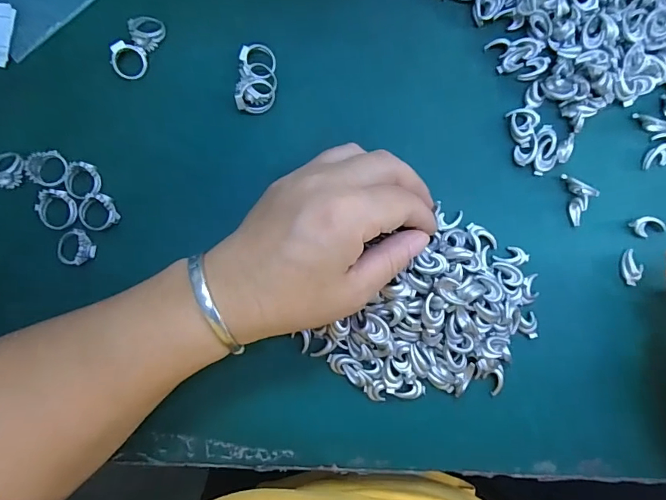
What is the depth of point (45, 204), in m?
0.260
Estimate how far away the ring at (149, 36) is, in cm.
27.3
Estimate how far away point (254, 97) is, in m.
0.259
